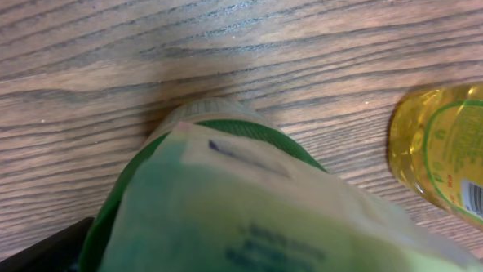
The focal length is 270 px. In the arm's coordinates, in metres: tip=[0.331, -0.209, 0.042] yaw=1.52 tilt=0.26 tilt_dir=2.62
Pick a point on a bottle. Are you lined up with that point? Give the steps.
Bottle: at (440, 130)
Spot straight below the gripper: (220, 181)
Offset right in the image ≈ 0.095 m
Offset up in the image ≈ 0.034 m
Image right, in the arm's axes = (cos(yaw), sin(yaw)) = (cos(1.52), sin(1.52)) = (0.051, 0.999)
Image up, in the arm's axes = (-sin(yaw), cos(yaw)) = (-0.999, 0.051)
Move = offset right * image right + offset up * image up = 0.095 * (0.051, 0.999) + 0.034 * (-0.999, 0.051) = (-0.029, 0.097) m
Goal = tip + move = (0.331, -0.209) + (-0.029, 0.097) = (0.302, -0.112) m
Length of the move = sqrt((-0.029)^2 + 0.097^2) = 0.101 m
Lined up (within 0.02 m)? 0.101 >= 0.02, so no
